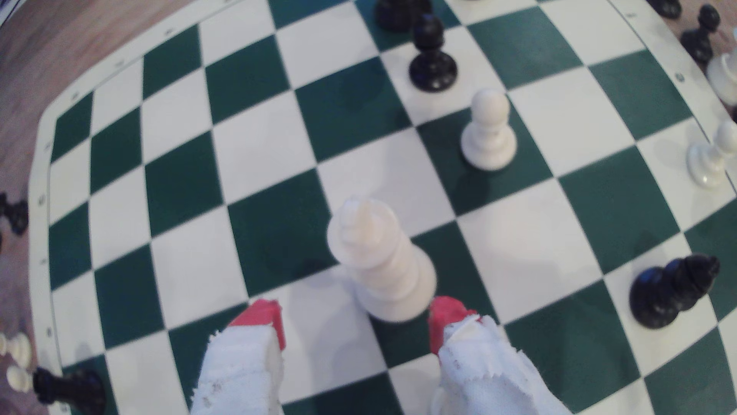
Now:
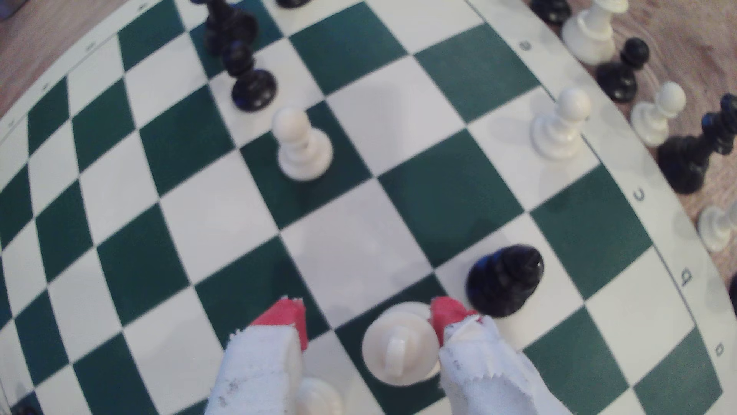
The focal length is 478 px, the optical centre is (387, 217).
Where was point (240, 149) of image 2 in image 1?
[416, 127]
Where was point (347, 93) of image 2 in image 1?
[529, 92]
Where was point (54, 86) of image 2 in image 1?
[181, 32]
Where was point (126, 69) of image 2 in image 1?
[277, 27]
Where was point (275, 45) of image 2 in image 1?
[453, 31]
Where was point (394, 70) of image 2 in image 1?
[570, 77]
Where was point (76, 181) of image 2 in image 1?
[207, 133]
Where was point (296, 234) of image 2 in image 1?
[474, 223]
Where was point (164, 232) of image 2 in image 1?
[320, 201]
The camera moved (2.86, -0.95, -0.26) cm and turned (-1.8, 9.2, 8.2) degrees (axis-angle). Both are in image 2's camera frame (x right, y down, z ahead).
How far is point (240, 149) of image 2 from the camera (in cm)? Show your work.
In image 1: (416, 127)
Lens distortion: too large to triangulate
Depth by eye ≈ 14.4 cm
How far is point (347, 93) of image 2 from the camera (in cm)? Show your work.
In image 1: (529, 92)
Lens distortion: too large to triangulate
Depth by eye ≈ 14.8 cm
